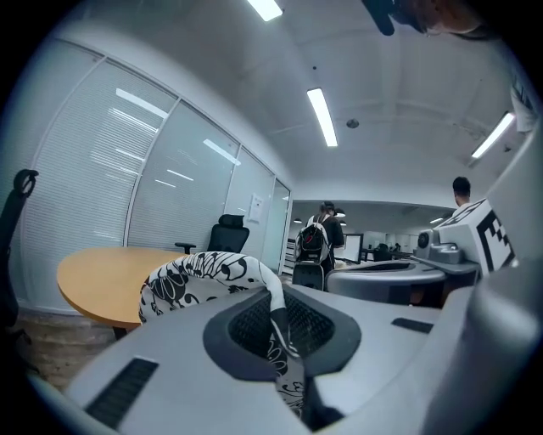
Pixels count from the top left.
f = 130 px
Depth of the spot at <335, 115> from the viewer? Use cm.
206
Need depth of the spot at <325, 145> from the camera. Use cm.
282
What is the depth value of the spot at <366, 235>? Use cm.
521
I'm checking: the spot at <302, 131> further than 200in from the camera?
no
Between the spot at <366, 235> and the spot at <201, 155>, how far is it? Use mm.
6677
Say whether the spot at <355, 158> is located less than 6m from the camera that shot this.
yes
